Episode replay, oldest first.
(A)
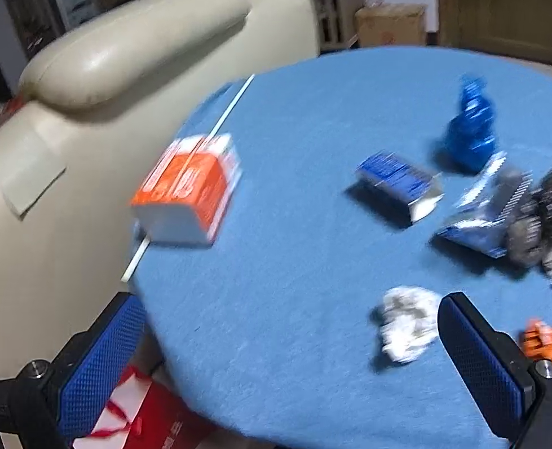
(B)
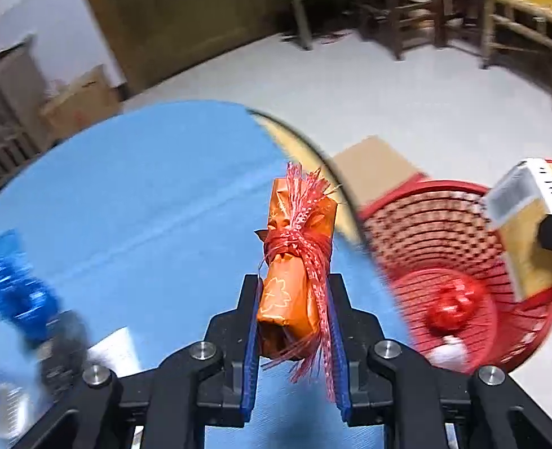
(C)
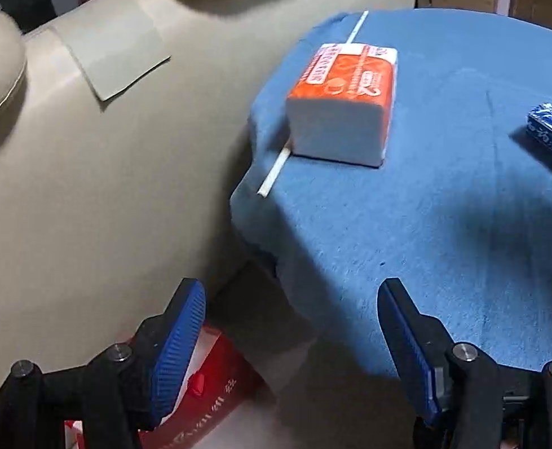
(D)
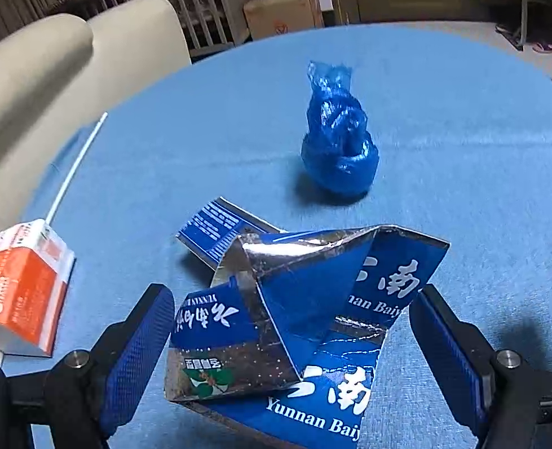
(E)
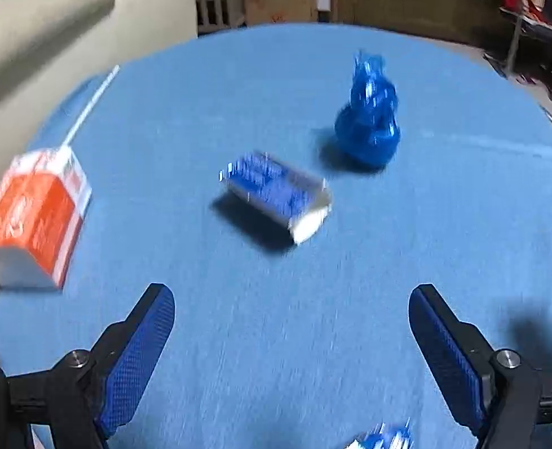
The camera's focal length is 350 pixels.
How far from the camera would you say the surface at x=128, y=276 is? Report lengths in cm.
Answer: 28.5 centimetres
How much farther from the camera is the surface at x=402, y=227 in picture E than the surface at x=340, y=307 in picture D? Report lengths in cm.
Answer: 20.1 centimetres
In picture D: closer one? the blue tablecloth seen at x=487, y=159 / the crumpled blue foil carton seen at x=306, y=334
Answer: the crumpled blue foil carton
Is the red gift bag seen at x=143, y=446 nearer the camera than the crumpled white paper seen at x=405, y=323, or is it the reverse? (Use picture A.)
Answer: the crumpled white paper
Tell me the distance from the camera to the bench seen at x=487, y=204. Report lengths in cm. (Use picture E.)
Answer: 31.4 centimetres
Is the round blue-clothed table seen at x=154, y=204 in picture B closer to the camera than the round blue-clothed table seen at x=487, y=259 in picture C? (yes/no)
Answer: no
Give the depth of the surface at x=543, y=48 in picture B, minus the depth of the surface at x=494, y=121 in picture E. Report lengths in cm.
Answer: 70.6 centimetres
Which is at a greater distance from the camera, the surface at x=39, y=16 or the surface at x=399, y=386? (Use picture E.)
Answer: the surface at x=39, y=16
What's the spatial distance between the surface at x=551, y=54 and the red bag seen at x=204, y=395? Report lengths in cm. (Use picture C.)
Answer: 91.6 centimetres
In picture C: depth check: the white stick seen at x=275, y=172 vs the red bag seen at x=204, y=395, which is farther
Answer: the red bag
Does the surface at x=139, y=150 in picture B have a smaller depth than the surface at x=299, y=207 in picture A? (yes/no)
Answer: no
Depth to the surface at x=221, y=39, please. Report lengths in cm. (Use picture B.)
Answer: 237.0 centimetres
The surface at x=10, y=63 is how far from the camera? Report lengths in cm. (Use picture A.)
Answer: 277.5 centimetres
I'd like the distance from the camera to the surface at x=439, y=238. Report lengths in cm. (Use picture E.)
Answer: 29.4 centimetres
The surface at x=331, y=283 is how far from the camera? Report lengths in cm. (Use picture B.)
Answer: 11.1 centimetres
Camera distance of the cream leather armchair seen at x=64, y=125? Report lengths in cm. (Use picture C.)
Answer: 31.3 centimetres
